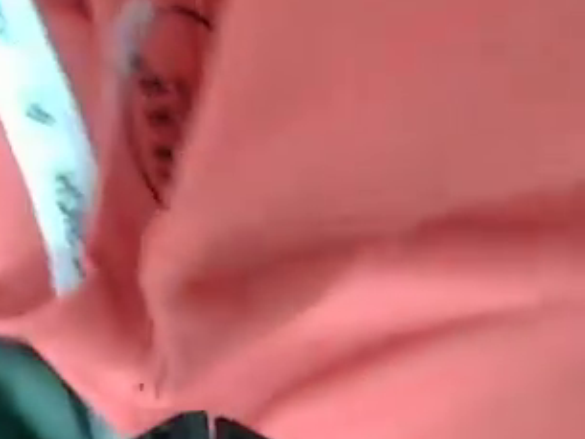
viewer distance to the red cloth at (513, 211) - 15 cm
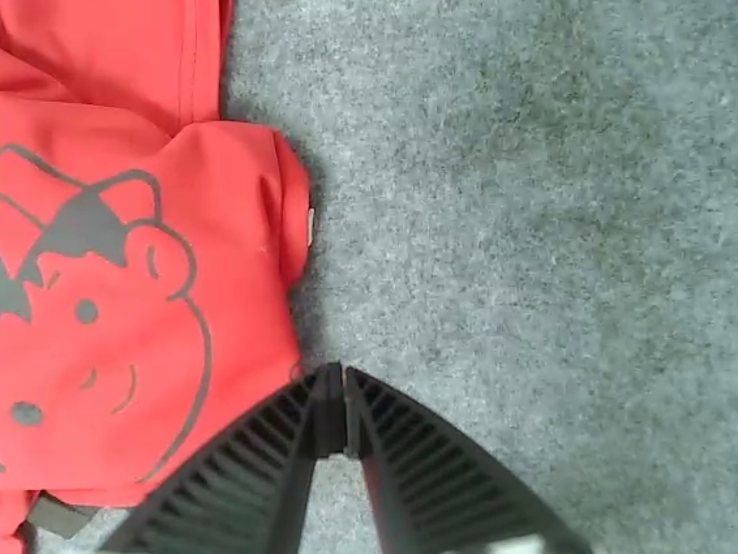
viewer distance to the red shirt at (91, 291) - 20 cm
